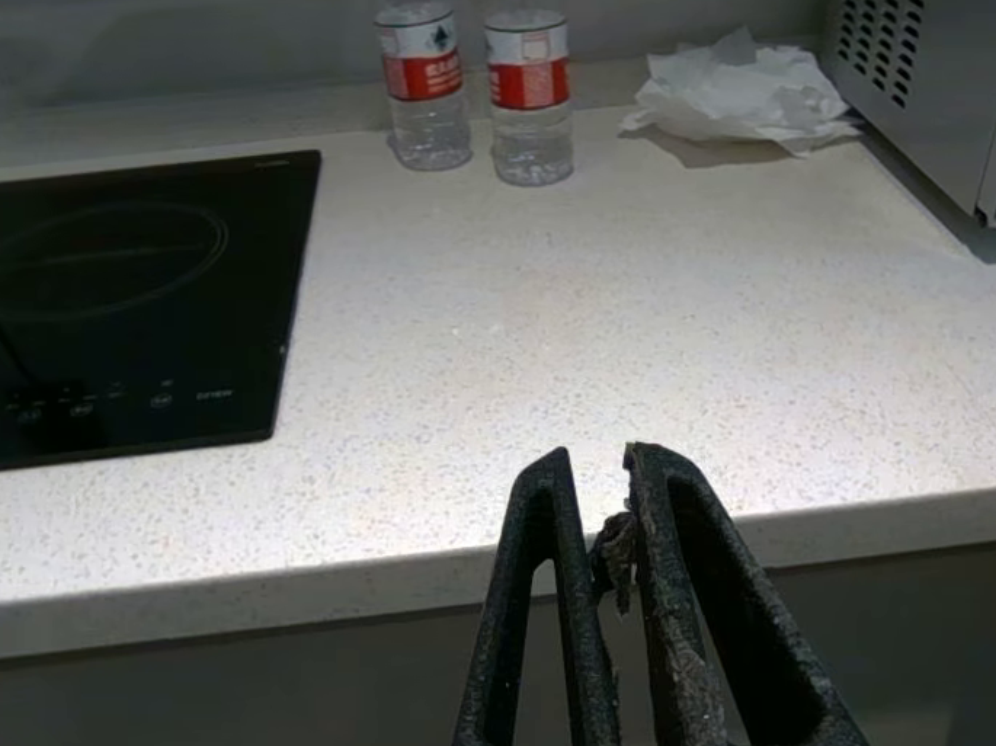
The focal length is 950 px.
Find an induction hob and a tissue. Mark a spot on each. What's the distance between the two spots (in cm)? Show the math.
Induction hob: at (71, 336), depth ≈ 62.5 cm
Tissue: at (737, 89), depth ≈ 82.8 cm
Gap across the image ≈ 54.9 cm
Depth gap = 82.8 - 62.5 = 20.3 cm
Distance = √(gap across the image² + depth gap²) = √(54.9² + 20.3²) = 58.5 cm
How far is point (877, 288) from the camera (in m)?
0.63
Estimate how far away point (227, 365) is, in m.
0.59
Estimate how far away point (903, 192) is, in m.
0.73
